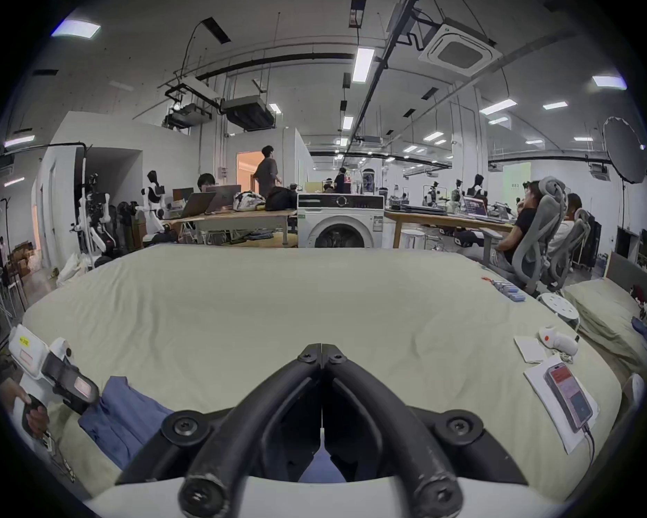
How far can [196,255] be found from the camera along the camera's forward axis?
2.921 feet

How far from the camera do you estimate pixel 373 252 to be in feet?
3.168

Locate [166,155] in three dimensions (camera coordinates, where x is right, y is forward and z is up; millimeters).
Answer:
(-4186, 3684, 2777)

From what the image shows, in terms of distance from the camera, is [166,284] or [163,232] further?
[163,232]

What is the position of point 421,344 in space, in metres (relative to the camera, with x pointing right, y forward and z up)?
(0.187, 0.324, -0.161)

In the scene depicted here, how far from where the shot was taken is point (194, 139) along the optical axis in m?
4.521

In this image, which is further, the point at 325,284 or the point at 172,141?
the point at 172,141

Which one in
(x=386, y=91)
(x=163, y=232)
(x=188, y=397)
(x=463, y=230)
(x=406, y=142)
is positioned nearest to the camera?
(x=188, y=397)

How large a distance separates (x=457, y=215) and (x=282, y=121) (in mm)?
8178

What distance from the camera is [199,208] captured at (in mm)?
1303

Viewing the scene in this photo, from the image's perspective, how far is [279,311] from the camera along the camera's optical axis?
441 millimetres

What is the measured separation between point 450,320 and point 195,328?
0.573 meters

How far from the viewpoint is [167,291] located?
48.6cm

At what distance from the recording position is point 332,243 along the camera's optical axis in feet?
4.546

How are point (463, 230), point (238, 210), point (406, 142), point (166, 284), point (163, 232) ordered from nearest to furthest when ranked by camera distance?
1. point (166, 284)
2. point (238, 210)
3. point (163, 232)
4. point (463, 230)
5. point (406, 142)

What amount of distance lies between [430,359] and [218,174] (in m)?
6.613

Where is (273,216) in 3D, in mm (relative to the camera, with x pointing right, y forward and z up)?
(-308, 1167, 263)

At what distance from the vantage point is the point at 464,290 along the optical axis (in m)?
0.528

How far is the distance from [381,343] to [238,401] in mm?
262

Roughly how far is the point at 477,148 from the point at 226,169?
26.776 ft

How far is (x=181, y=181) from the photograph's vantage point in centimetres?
437.9

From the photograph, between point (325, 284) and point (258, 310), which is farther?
point (325, 284)

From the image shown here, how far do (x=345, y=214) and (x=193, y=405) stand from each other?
1250mm
